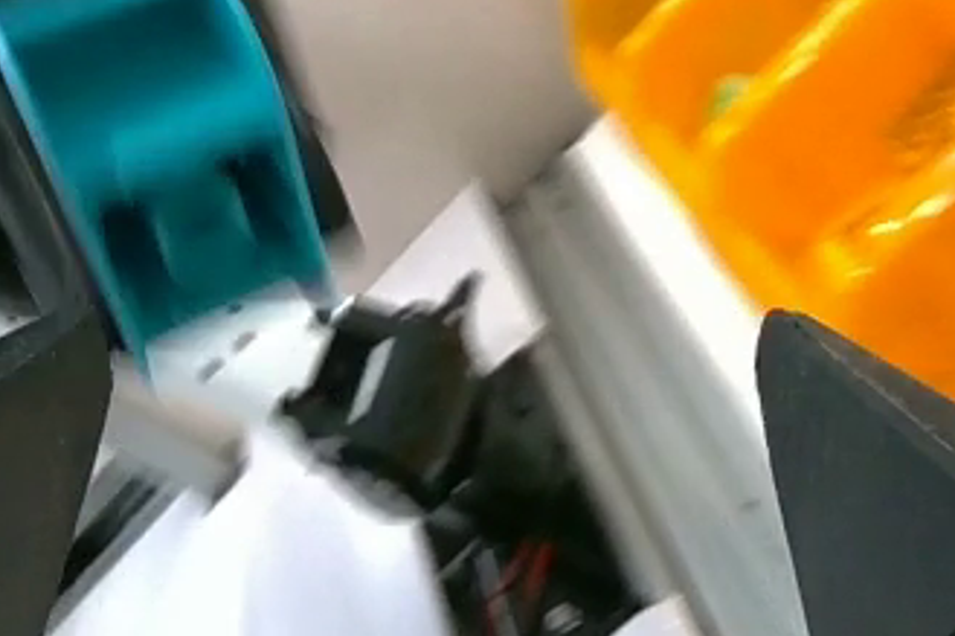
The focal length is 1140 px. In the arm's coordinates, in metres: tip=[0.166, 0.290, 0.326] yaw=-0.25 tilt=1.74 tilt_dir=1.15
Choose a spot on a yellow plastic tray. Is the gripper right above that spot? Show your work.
Yellow plastic tray: at (895, 120)
Spot straight below the gripper: below the image
Gap right in the image ~ 0.011 m
Gap up in the image ~ 0.334 m
Image right, in the arm's axes = (cos(yaw), sin(yaw)) = (cos(-0.25), sin(-0.25)) = (0.969, -0.247)
Image up, in the arm's axes = (-sin(yaw), cos(yaw)) = (0.247, 0.969)
Move = gap right * image right + gap up * image up = 0.011 * (0.969, -0.247) + 0.334 * (0.247, 0.969) = (0.093, 0.321) m
Goal = tip + move = (0.166, 0.290) + (0.093, 0.321) = (0.259, 0.611) m
Length of the move = sqrt(0.093**2 + 0.321**2) = 0.334 m
Lined up (within 0.02 m)? 0.334 >= 0.02, so no
